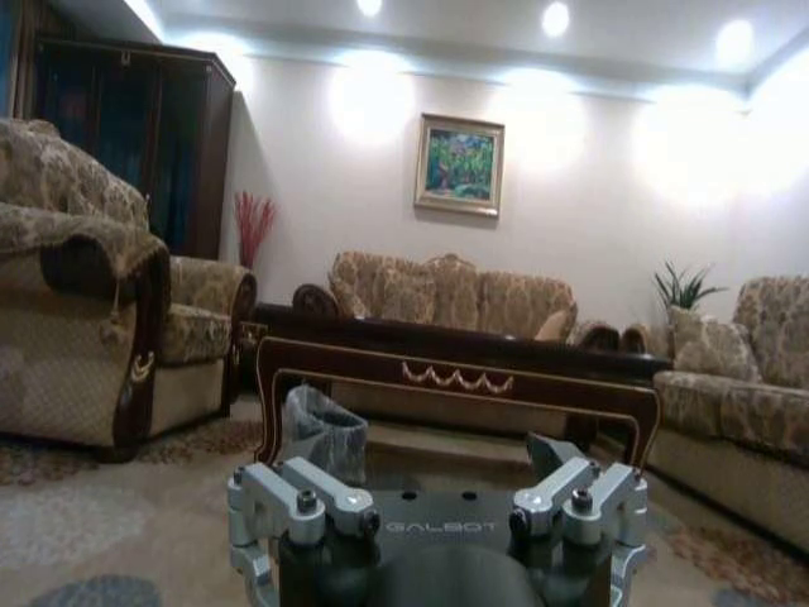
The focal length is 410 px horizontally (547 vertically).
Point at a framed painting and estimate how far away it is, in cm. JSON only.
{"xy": [459, 176], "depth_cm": 373.3}
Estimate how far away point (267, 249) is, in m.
3.763
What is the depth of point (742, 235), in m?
3.585
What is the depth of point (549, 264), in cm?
368.2
